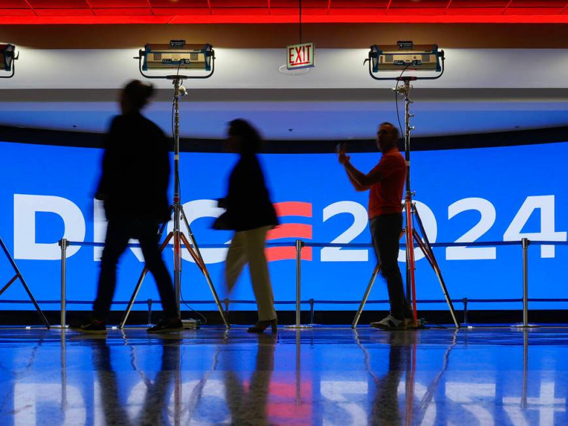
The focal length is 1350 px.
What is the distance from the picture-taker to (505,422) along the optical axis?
96.2 inches

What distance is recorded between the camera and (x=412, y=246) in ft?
33.2

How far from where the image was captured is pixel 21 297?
54.7ft

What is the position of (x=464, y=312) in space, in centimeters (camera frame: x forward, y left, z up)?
(1718, -230, -126)

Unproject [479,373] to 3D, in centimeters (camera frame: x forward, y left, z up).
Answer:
(379, -55, -45)

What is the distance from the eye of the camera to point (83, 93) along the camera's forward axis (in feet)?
40.3

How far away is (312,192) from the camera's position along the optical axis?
18283mm

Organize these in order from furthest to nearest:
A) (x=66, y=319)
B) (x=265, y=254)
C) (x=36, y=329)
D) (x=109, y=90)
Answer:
(x=66, y=319)
(x=109, y=90)
(x=36, y=329)
(x=265, y=254)

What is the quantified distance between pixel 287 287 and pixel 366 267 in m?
1.10

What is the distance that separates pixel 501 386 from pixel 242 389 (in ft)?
2.13

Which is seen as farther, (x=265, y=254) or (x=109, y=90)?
(x=109, y=90)

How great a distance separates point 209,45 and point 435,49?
190 centimetres

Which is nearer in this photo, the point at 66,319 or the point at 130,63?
the point at 130,63

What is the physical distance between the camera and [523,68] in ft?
40.2

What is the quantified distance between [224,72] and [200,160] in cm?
607

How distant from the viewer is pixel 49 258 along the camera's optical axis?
1714 cm

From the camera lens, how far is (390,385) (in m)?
3.32

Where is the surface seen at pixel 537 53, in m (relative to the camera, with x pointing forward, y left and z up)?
(12.19, -2.29, 1.44)

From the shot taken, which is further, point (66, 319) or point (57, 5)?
point (66, 319)

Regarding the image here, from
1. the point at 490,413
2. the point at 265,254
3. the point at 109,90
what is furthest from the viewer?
the point at 109,90

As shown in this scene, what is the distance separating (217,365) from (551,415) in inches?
68.7

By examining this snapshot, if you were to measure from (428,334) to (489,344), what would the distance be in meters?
1.60

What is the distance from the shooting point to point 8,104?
12591mm
